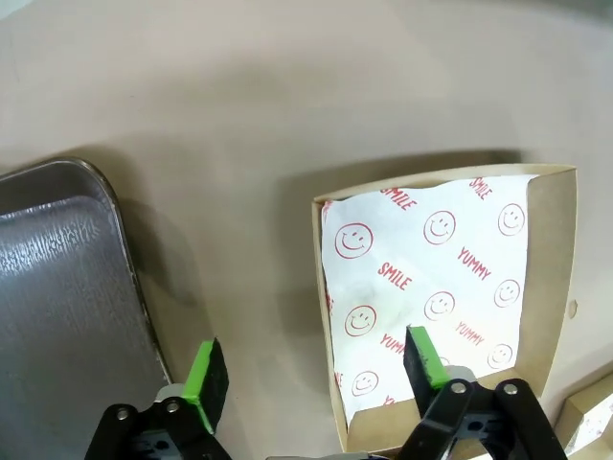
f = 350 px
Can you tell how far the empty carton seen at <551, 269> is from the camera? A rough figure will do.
It's about 155 millimetres away.

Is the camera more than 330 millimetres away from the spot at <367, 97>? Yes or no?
no

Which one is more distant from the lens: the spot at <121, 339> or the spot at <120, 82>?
I'd go with the spot at <121, 339>.

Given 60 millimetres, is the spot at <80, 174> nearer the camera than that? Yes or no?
no

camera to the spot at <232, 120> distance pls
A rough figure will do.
The depth is 146 millimetres.

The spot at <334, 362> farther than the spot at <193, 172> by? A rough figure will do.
28 millimetres.

